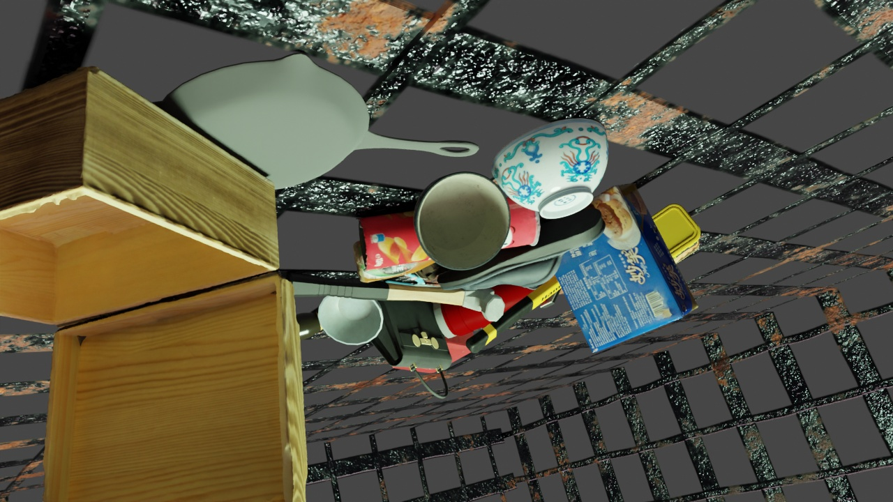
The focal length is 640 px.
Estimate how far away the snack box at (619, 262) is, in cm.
94.3
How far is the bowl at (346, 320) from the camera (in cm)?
105.3
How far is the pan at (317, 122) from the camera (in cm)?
62.3
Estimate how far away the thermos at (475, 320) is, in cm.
118.0
